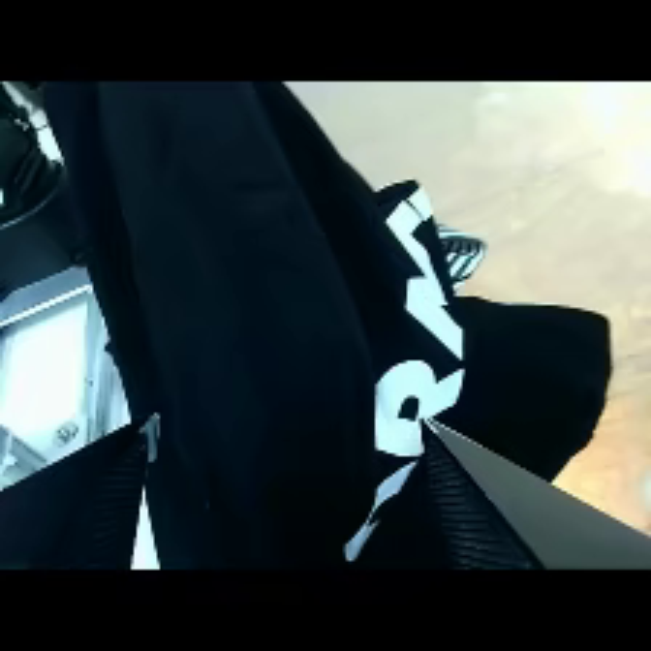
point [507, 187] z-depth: 531 mm
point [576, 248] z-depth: 476 mm
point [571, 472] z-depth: 395 mm
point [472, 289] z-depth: 492 mm
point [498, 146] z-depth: 558 mm
